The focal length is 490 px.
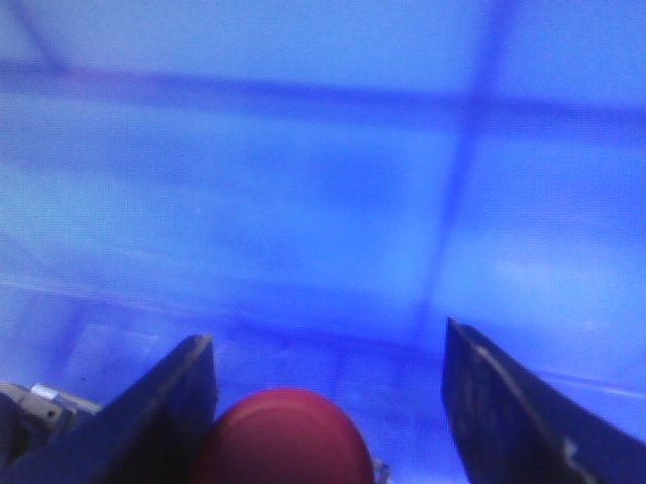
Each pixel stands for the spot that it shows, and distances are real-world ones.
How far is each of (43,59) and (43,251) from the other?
0.330 ft

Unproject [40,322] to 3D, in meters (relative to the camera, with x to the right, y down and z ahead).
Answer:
(-0.106, 0.034, 0.185)

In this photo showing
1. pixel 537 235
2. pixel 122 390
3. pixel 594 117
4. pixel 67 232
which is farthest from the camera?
pixel 122 390

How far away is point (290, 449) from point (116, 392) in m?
0.111

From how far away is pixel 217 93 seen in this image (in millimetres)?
74

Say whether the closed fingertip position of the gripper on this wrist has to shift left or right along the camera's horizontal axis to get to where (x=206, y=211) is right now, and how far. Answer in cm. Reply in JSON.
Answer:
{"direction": "left", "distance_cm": 2.7}

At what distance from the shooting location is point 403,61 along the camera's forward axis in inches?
2.43

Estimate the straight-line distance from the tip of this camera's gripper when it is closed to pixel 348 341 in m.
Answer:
0.048

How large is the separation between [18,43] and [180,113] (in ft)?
0.081

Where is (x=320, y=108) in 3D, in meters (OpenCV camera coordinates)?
(-0.001, -0.018, 0.072)

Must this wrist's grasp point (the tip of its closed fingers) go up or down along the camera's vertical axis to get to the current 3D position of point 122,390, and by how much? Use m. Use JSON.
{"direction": "down", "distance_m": 0.023}

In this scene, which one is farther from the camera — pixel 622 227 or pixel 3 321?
pixel 3 321

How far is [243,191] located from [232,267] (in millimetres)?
43

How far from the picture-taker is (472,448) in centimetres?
10.0

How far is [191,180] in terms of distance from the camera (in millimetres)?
99

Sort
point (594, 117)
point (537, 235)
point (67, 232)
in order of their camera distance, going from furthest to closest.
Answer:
1. point (67, 232)
2. point (537, 235)
3. point (594, 117)

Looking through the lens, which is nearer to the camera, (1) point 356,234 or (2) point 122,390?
(1) point 356,234

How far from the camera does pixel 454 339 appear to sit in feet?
0.354

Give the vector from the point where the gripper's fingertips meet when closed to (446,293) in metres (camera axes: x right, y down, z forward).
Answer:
(0.028, -0.017, 0.002)

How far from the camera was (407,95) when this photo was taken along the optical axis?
6.6cm

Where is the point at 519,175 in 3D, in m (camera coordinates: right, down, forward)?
(0.029, -0.009, 0.076)

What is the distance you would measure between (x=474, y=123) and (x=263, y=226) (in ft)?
0.181

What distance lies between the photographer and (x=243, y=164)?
0.090 m

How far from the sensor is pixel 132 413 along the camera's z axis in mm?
81

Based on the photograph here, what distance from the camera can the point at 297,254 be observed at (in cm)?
11.9

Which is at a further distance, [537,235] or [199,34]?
[537,235]

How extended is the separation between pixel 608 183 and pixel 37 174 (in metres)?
0.113
